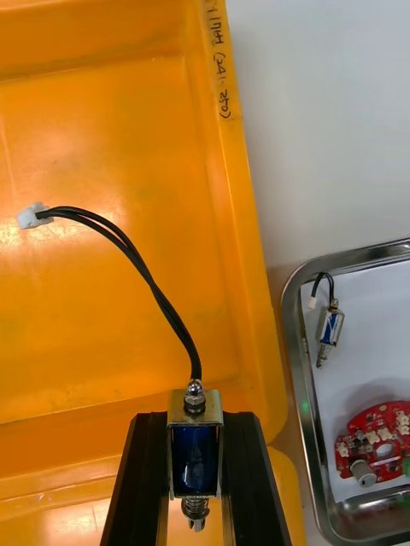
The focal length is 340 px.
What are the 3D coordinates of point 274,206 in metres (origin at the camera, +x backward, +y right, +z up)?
(-0.277, 0.064, 0.049)

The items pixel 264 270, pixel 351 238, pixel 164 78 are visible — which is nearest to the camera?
pixel 264 270

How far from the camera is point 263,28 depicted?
0.863 ft

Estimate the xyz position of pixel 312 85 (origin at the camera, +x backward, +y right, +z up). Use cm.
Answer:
(-27.0, 9.4, 14.5)

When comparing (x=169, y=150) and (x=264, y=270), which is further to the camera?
(x=169, y=150)

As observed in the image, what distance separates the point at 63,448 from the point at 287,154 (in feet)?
0.924

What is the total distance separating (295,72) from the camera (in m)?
0.268

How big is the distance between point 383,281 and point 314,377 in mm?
102

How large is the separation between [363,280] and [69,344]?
0.254 metres

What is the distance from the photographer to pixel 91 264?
0.272 metres

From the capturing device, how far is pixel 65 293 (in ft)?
0.894

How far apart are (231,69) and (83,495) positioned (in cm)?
28.9

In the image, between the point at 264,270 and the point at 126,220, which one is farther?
the point at 126,220

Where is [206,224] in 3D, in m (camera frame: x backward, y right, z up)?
(-0.275, 0.008, 0.033)

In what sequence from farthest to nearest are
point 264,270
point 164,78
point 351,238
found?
1. point 351,238
2. point 164,78
3. point 264,270

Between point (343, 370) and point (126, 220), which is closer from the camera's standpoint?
point (126, 220)

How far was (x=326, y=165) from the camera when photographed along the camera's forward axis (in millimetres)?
277

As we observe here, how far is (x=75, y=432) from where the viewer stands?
0.832 feet

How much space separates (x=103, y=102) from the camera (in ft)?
0.852

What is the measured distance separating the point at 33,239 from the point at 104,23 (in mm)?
161

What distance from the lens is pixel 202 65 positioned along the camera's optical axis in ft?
0.685

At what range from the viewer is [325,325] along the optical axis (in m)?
0.277
